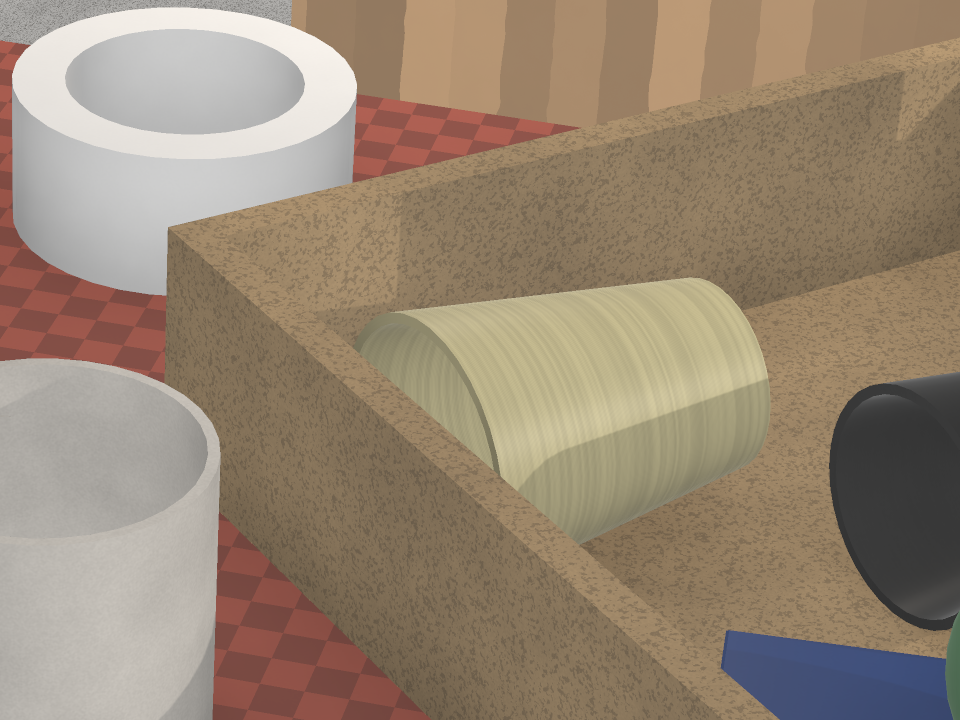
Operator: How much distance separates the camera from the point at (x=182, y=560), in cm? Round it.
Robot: 85
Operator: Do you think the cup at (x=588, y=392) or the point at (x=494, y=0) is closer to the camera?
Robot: cup at (x=588, y=392)
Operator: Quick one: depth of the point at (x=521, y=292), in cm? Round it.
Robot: 107
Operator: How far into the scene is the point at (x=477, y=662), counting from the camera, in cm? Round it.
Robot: 90
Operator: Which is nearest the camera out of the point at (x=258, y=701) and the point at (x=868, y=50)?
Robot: point at (x=258, y=701)
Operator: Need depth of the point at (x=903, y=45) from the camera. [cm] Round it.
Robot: 244
